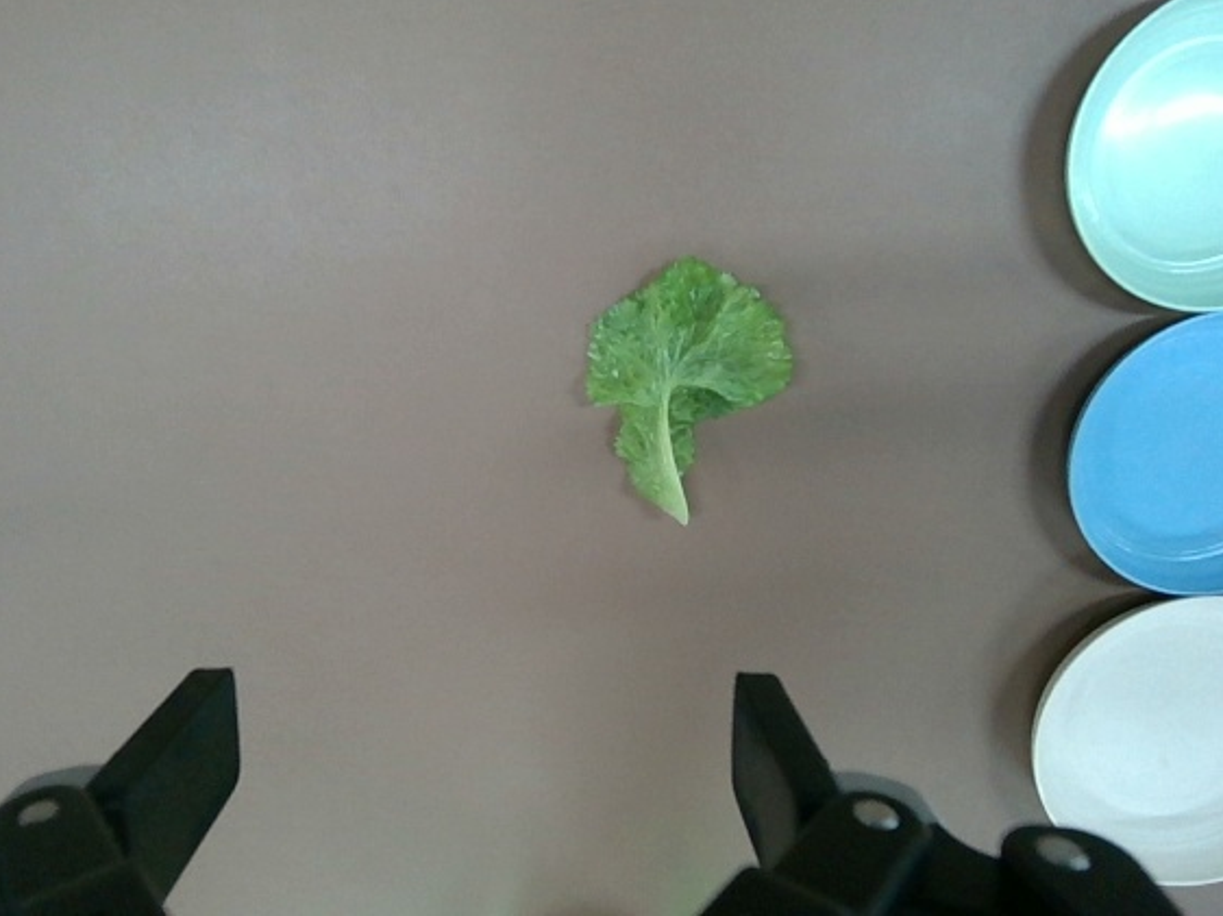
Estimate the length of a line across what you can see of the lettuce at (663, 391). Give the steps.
True span ≈ 13.8 cm
Edges: (618, 454), (740, 284)
Span in pixels = sqrt((740 - 618)^2 + (454 - 284)^2) = 209 px
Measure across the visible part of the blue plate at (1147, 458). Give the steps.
True span ≈ 17.2 cm
Edges: (1147, 340), (1147, 586)
Span in pixels = 586 - 340 = 246 px
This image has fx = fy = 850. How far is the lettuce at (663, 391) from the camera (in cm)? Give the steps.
Distance from the camera = focal length * true span / span in pixels = 850 * 13.8 / 209 = 56.1 cm
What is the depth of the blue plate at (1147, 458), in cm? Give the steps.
Distance from the camera = focal length * true span / span in pixels = 850 * 17.2 / 246 = 59.4 cm
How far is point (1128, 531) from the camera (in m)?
0.580
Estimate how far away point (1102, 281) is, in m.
0.554
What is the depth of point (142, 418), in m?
0.580
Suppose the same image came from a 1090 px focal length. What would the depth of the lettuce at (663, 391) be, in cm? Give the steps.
Distance from the camera = focal length * true span / span in pixels = 1090 * 13.8 / 209 = 72.0 cm
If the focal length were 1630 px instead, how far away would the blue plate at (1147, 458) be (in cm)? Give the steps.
Distance from the camera = focal length * true span / span in pixels = 1630 * 17.2 / 246 = 114.0 cm
